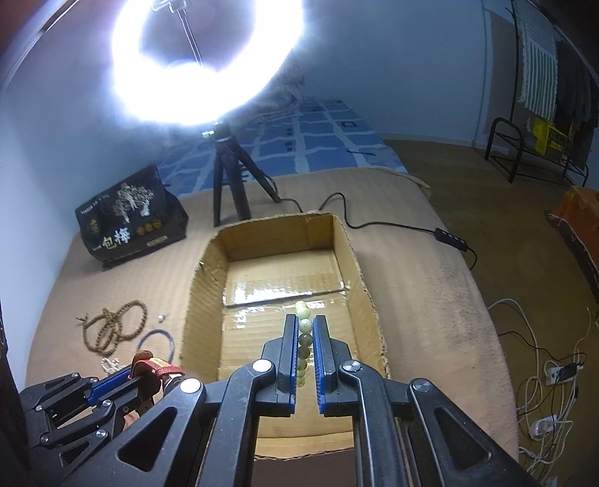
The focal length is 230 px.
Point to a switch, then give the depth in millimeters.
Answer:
[447,236], 326 millimeters

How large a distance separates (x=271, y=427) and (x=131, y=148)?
3.771 ft

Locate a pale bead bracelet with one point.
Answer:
[304, 329]

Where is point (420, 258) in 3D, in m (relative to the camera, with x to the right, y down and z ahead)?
(0.177, -0.003, 0.309)

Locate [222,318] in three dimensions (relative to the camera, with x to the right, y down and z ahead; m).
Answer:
(-0.100, 0.074, 0.276)

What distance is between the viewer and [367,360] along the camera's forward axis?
0.204m

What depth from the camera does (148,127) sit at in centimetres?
82.7

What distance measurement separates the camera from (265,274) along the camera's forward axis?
314 millimetres

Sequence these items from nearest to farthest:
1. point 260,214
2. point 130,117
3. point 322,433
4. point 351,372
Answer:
point 351,372
point 322,433
point 260,214
point 130,117

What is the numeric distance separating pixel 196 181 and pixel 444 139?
179.2 centimetres

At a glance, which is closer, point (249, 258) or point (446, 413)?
point (446, 413)

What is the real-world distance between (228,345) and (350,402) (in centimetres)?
21.9

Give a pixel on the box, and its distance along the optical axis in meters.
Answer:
(284,277), 0.307 meters

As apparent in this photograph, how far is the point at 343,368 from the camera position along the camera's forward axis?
0.259ft

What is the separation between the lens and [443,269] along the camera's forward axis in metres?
0.292

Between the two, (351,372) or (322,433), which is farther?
(322,433)

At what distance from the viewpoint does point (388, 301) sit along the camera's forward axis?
0.271m

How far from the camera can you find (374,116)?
4.345 feet

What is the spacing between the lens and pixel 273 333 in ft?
0.845

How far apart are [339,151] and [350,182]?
19.3 centimetres
